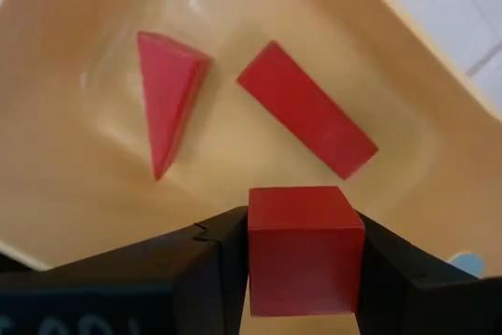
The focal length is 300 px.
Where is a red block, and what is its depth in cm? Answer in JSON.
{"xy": [305, 228], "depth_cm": 7.9}
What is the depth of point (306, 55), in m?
0.16
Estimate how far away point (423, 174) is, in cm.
17.2
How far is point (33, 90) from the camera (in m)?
0.13
